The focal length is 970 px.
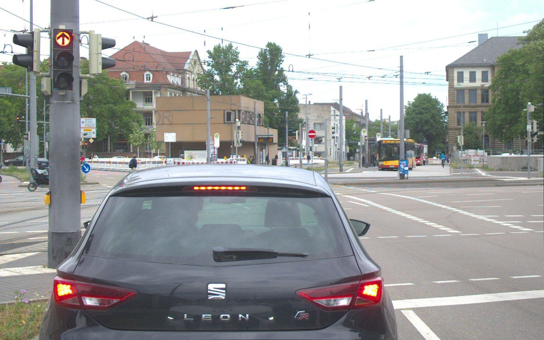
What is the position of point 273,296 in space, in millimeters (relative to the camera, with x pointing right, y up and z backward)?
(13, -558, -4195)

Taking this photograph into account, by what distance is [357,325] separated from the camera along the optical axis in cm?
427

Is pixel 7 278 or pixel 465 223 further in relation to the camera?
pixel 465 223

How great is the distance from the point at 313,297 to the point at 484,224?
63.3ft

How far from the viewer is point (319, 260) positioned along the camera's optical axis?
14.5ft

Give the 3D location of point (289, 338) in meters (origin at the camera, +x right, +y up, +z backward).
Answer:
(0.08, -0.75, -4.26)

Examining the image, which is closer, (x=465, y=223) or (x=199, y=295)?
(x=199, y=295)

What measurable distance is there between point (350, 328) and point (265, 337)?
1.24ft

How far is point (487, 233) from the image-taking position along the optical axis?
20506mm

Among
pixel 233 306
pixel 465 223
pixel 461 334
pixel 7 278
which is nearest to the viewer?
pixel 233 306

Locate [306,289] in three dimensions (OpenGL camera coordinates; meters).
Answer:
(0.16, -0.54, -4.27)

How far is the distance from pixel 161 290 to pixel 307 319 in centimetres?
65

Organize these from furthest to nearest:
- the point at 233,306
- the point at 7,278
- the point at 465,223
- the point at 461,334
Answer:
the point at 465,223 → the point at 7,278 → the point at 461,334 → the point at 233,306

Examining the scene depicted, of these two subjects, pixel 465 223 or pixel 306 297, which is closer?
pixel 306 297

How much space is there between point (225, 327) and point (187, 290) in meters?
0.23

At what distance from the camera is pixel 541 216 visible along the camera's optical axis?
84.7 feet

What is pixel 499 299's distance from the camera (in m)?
10.7

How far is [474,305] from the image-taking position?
33.5 ft

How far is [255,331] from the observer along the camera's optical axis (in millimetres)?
4178

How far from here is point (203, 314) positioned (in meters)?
4.20

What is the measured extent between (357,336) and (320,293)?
252 mm

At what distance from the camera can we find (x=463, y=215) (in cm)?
2584

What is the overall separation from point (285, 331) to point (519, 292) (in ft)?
25.3
